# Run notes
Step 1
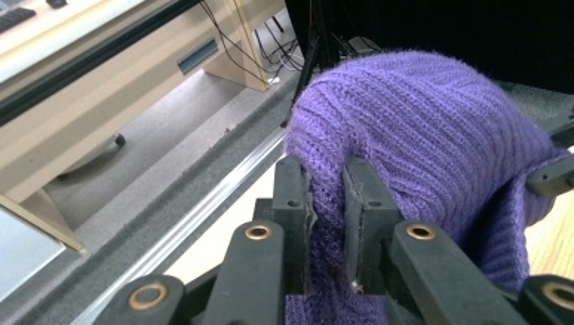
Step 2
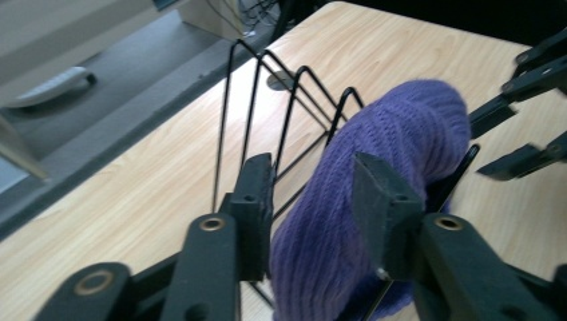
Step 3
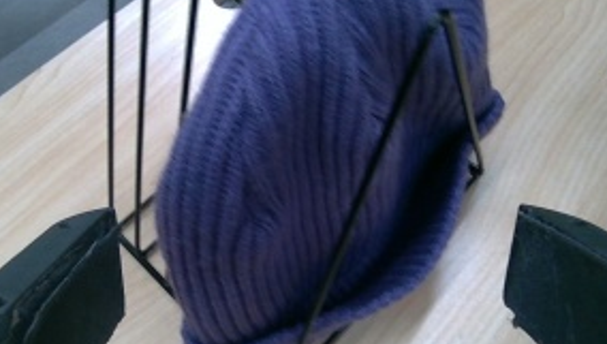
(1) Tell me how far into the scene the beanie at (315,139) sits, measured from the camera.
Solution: 15 centimetres
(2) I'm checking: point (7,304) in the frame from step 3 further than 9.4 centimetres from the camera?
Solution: nope
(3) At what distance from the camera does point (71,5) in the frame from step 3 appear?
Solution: 150 centimetres
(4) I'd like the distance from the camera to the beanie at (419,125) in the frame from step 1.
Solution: 13 centimetres
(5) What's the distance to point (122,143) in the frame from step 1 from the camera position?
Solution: 177 centimetres
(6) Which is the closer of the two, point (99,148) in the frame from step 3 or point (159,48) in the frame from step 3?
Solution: point (99,148) in the frame from step 3
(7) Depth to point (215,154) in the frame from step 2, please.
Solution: 37 centimetres
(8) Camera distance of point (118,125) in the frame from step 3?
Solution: 36 centimetres
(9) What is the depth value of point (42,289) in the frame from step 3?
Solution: 7 centimetres
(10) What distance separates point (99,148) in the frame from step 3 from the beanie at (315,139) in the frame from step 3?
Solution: 26 centimetres
